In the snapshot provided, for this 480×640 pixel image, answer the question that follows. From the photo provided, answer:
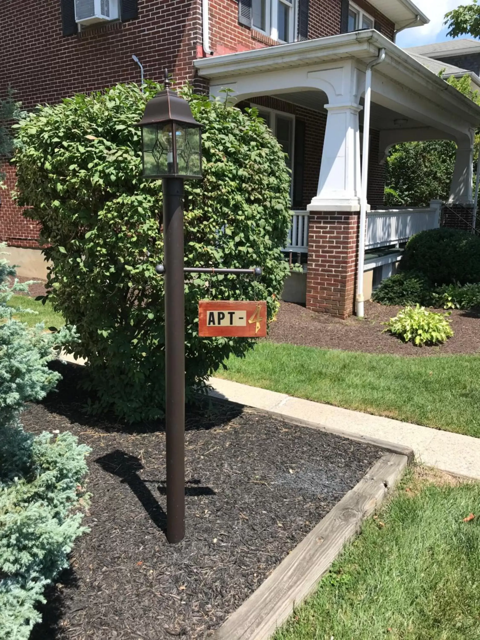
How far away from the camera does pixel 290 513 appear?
301 centimetres

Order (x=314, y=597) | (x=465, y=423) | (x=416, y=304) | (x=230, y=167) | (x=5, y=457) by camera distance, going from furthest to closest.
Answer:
1. (x=416, y=304)
2. (x=465, y=423)
3. (x=230, y=167)
4. (x=314, y=597)
5. (x=5, y=457)

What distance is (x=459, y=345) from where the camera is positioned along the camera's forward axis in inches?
273

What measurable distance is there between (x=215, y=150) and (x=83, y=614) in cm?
271

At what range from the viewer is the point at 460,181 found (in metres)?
14.1

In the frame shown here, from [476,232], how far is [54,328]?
13.0 metres

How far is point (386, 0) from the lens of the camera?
1352 cm

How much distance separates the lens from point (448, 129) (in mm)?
13234

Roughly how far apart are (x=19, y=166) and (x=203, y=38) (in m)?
6.01

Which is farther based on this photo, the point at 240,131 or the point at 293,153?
the point at 293,153

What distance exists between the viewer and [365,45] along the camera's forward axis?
7.34 meters

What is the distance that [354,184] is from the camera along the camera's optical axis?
802cm

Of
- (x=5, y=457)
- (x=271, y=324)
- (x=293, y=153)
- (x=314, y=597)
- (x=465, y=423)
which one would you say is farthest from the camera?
(x=293, y=153)

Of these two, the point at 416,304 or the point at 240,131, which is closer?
the point at 240,131

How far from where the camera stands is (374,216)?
31.1ft

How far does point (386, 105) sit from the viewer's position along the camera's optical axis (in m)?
10.2

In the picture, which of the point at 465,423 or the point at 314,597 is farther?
the point at 465,423

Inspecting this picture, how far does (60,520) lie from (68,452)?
26 cm

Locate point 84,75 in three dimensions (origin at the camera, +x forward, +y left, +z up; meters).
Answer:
(10.44, 2.98, 4.68)

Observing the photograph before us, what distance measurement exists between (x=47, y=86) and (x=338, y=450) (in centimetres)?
1030

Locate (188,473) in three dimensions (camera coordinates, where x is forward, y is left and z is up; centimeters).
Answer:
(336, 31, -95)

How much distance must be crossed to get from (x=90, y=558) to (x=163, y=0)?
9.08 metres

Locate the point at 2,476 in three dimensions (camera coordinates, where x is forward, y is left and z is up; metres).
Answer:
(2.11, 0.92, -0.61)
